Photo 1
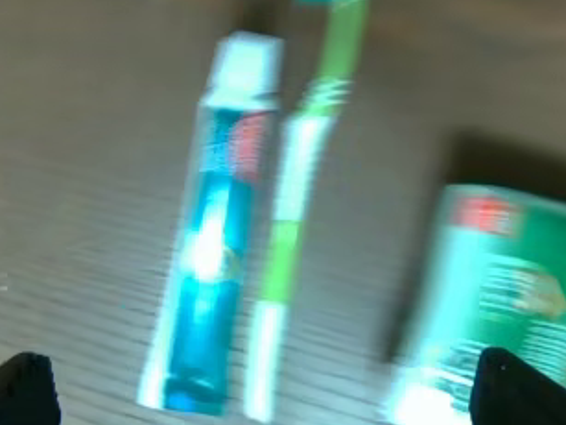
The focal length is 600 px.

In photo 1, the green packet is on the right.
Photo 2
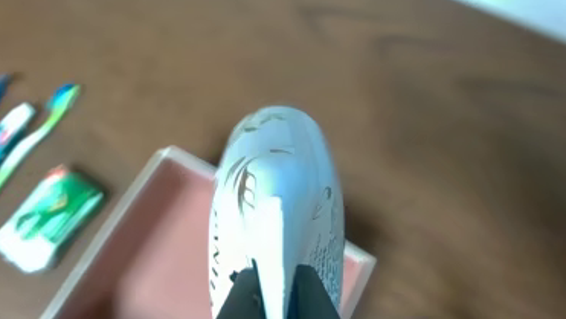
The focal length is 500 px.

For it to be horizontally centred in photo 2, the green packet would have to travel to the right.
